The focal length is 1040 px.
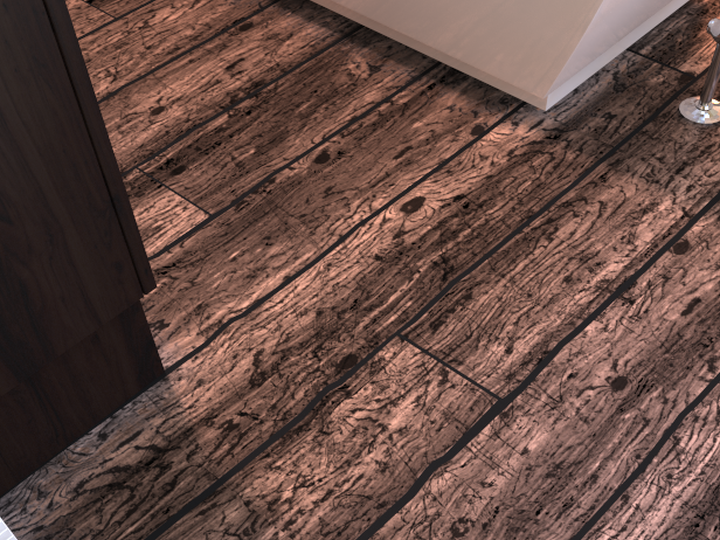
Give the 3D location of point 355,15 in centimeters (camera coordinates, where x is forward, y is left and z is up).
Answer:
(216, 1, 53)

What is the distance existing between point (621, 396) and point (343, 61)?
95cm

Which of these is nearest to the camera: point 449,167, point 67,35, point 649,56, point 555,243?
point 67,35

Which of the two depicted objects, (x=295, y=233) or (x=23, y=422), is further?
(x=295, y=233)

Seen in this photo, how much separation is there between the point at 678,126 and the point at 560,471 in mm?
806

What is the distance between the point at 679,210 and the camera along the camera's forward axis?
1.80 meters

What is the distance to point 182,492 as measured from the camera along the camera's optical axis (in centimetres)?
146

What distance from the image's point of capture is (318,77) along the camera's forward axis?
82.2 inches

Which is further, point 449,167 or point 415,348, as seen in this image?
point 449,167

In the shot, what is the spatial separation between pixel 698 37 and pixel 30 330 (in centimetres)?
152

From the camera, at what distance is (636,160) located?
1.89 m

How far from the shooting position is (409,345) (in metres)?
1.61

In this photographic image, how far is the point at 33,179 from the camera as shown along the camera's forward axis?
3.73 ft

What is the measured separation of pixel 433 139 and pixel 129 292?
2.52 ft

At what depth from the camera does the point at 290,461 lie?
148 centimetres

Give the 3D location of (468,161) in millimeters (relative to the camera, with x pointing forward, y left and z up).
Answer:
(1899, -199, 199)

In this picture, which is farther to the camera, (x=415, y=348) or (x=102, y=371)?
(x=415, y=348)

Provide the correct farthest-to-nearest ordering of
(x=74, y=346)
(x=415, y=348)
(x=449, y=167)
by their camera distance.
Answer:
(x=449, y=167) > (x=415, y=348) > (x=74, y=346)

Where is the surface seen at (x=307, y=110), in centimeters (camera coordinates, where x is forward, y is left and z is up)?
(202, 10, 31)

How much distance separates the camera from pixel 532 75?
1.84 m

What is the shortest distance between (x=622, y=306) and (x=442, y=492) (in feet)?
1.47

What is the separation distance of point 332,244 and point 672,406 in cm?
61

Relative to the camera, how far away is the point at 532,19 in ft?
5.69
